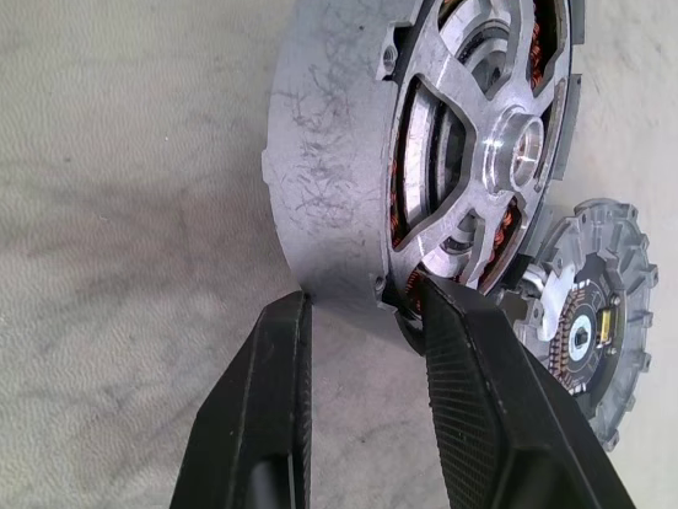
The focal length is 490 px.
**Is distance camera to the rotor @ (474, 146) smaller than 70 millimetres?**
No

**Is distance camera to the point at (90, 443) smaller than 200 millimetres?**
Yes

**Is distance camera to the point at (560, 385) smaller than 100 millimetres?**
Yes

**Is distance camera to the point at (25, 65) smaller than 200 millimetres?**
Yes

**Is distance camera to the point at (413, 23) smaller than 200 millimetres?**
Yes

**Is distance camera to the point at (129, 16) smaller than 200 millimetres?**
Yes

